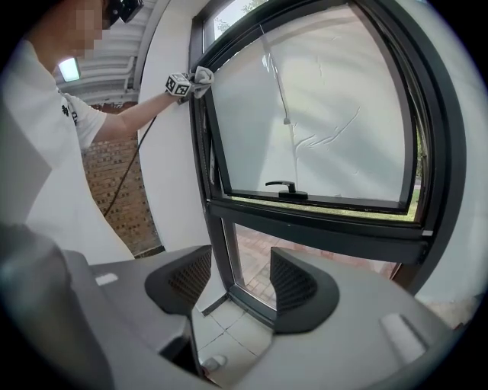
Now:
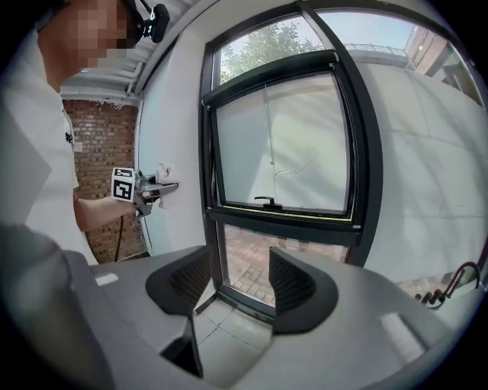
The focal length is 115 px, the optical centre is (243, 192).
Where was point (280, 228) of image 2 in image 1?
[302, 231]
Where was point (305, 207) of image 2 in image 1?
[343, 196]
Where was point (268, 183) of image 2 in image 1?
[285, 160]
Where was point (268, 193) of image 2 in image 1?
[286, 175]
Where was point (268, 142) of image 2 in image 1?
[278, 100]
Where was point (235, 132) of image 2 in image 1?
[233, 97]
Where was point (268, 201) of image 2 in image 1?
[285, 188]
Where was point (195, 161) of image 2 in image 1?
[188, 143]
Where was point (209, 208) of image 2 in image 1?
[208, 200]
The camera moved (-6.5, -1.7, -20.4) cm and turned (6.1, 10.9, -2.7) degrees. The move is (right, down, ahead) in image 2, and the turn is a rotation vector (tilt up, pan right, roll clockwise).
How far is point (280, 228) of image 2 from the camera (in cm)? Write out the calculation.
In image 1: (302, 231)
Lens distortion: too large to triangulate
Depth ≈ 51.3 cm
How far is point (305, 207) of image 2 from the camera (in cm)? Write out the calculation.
In image 1: (343, 196)
Lens distortion: too large to triangulate
Depth ≈ 56.6 cm
